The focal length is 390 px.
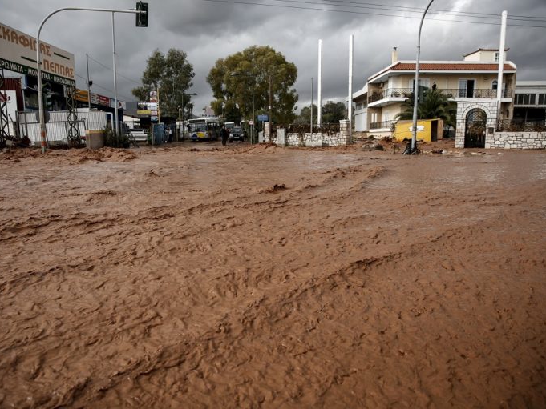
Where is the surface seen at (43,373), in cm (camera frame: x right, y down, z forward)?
(-131, 96, 219)

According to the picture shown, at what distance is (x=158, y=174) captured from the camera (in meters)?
10.5

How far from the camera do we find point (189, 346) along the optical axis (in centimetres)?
250

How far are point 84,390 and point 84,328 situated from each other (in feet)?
2.16

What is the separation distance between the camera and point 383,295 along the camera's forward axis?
330cm

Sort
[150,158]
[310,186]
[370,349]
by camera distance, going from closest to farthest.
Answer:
1. [370,349]
2. [310,186]
3. [150,158]

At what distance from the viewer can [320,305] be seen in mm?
3095

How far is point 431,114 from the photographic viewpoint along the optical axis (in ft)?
120

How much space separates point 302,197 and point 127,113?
53.4 meters

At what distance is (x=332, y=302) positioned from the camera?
10.3 ft

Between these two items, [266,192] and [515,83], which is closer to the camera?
[266,192]

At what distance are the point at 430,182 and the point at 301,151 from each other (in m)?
14.0

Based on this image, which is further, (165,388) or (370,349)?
(370,349)

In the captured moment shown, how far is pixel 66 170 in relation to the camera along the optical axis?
11347 millimetres

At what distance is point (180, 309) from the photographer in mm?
2960

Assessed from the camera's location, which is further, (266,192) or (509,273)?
(266,192)

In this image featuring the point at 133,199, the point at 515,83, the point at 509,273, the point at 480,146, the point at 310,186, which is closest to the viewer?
the point at 509,273

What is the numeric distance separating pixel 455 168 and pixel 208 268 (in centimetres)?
1147

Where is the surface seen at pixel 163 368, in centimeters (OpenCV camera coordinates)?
(-64, 96, 228)

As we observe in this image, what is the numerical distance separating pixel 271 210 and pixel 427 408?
4281 mm

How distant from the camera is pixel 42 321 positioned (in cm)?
273

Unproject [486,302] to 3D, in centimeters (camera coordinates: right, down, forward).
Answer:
(170, 78, 319)

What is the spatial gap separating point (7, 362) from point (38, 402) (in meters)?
0.48
